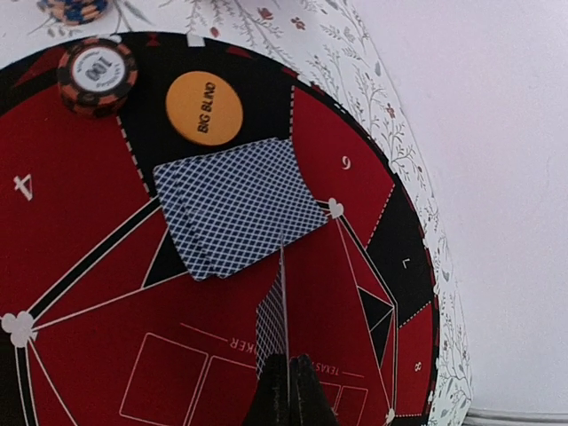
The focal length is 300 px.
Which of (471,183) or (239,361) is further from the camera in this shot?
(471,183)

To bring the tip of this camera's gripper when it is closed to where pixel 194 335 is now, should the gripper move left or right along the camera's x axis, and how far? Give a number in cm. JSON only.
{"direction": "left", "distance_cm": 4.7}

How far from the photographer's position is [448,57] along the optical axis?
0.283 metres

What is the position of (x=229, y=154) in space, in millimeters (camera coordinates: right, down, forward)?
(-31, -31, 164)

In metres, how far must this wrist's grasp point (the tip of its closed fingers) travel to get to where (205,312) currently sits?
0.067

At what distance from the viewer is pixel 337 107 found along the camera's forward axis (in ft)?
0.819

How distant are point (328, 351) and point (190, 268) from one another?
0.116 meters

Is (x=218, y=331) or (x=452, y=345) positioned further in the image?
(x=452, y=345)

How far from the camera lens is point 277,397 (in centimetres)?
6.7

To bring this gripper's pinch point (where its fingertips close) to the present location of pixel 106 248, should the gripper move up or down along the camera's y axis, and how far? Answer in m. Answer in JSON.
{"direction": "up", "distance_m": 0.036}

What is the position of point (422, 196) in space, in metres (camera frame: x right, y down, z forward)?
(0.161, -0.018, 0.333)

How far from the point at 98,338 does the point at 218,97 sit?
0.145m

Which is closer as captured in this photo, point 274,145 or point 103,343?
point 103,343

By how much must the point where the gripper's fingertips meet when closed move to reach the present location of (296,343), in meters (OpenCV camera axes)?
(0.006, 0.030, 0.085)

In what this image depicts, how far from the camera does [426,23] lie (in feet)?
0.929

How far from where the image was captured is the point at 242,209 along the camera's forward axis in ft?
0.542

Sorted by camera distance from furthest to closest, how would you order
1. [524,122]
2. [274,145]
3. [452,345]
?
[452,345]
[524,122]
[274,145]

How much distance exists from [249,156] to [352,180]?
103 millimetres

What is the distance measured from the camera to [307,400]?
65 mm

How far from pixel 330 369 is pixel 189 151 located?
0.169 metres

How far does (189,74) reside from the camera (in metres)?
0.159

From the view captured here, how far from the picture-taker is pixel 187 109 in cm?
15.5

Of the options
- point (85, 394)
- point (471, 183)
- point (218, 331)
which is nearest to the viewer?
point (85, 394)

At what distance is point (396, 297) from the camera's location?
25.7cm

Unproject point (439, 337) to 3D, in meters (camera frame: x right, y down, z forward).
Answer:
(0.186, 0.152, 0.312)

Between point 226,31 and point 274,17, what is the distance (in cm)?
6.3

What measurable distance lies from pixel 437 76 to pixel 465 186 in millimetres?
138
